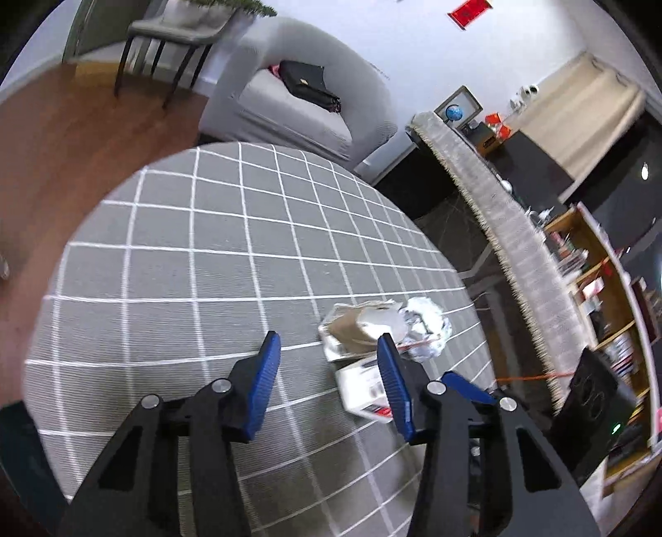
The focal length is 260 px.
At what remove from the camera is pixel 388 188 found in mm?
1499

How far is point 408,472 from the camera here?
143mm

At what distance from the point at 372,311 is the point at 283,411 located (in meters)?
0.080

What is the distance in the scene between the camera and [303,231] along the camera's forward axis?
0.206m

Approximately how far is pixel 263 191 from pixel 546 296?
0.860 metres

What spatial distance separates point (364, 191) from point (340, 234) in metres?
0.118

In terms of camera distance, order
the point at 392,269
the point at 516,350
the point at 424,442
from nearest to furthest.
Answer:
the point at 424,442, the point at 392,269, the point at 516,350

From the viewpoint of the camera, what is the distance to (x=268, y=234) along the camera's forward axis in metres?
0.180

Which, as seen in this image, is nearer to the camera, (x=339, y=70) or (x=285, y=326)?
(x=285, y=326)

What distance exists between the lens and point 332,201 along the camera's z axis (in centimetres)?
25.9

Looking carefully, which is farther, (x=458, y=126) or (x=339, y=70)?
(x=458, y=126)

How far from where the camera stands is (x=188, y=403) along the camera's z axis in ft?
0.220

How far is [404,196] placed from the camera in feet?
5.083

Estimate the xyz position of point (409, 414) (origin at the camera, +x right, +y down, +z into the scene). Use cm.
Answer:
(2.5, 4.5, 6.8)

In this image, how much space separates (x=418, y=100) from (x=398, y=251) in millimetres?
1498

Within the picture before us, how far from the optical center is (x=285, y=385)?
0.132m

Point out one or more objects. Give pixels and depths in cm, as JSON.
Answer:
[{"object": "paper ball", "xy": [426, 326], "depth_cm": 19.2}, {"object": "fringed counter", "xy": [497, 215], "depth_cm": 82.4}, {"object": "package", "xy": [360, 331], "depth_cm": 14.0}]

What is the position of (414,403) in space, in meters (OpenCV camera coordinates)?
(0.028, 0.042, 0.071)
